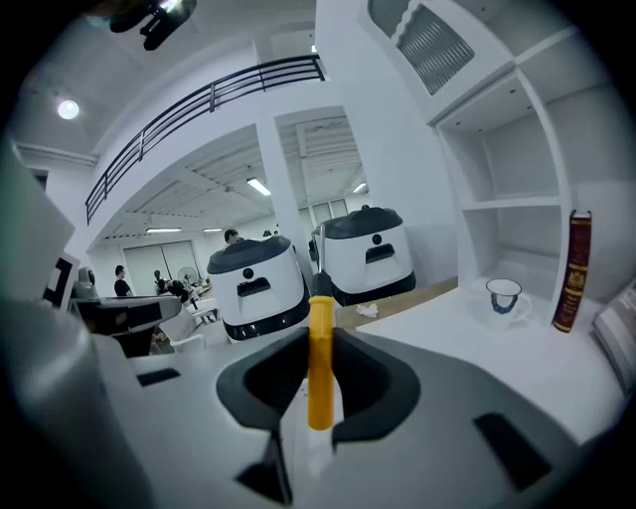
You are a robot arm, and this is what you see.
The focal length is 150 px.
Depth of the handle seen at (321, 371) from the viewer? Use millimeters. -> The camera is 94 mm from the handle seen at (321, 371).
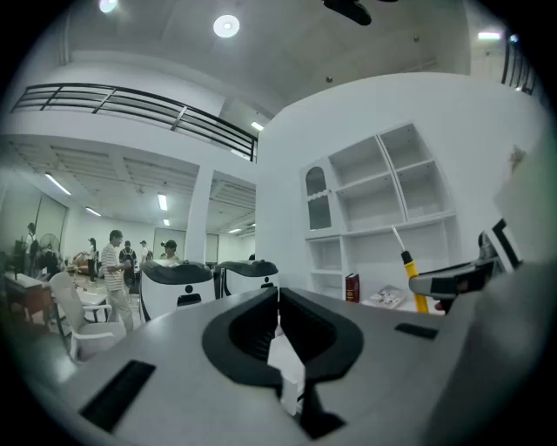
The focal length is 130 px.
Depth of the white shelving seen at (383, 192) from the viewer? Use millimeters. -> The camera is 834 mm from the white shelving seen at (383, 192).
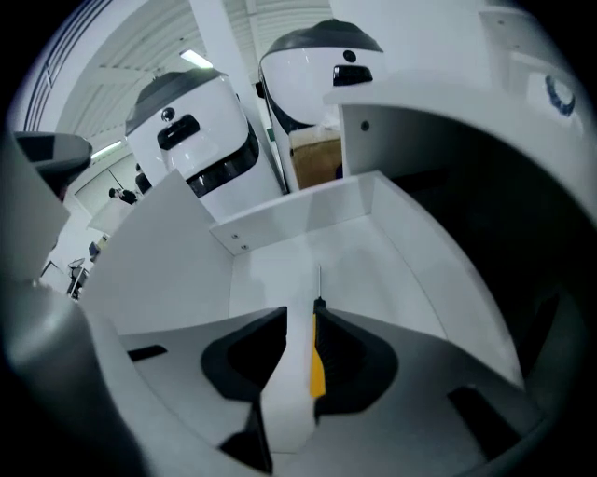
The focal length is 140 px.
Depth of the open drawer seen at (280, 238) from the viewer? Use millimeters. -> The camera is 260 mm from the open drawer seen at (280, 238).
